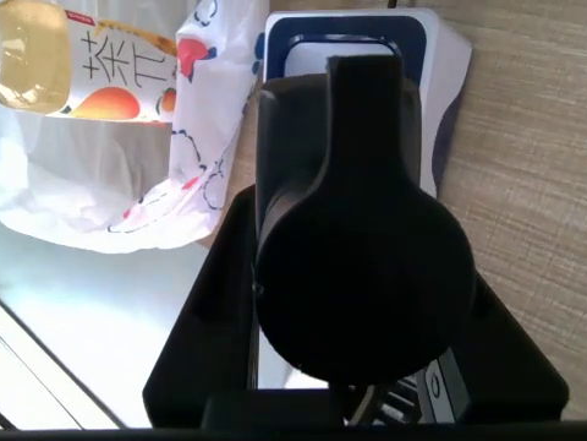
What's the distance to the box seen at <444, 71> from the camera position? ~189 millimeters
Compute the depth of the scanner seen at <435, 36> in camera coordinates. ~173 millimeters
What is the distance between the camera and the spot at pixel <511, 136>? ~213 millimeters
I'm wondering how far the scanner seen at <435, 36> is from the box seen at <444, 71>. ~21 millimeters
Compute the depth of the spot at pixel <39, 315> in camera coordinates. ~1980 millimeters
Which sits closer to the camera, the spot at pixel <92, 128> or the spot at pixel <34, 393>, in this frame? the spot at pixel <92, 128>
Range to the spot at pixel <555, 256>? ~207 millimeters
